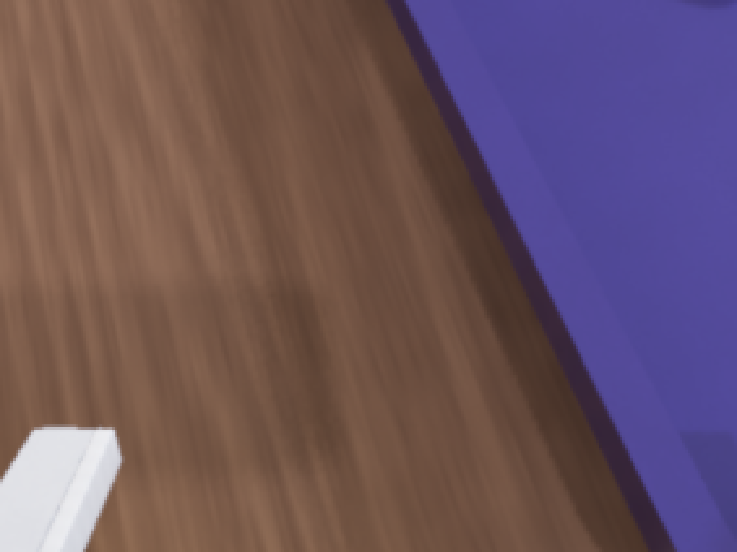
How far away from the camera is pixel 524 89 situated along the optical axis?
0.197m

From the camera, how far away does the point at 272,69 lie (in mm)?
220

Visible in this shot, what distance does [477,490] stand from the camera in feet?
0.535

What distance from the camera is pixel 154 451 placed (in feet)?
0.594

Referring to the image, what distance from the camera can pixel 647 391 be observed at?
5.19 inches

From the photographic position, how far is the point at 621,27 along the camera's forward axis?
199 mm

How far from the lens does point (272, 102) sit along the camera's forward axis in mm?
215

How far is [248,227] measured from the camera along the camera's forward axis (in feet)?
0.657
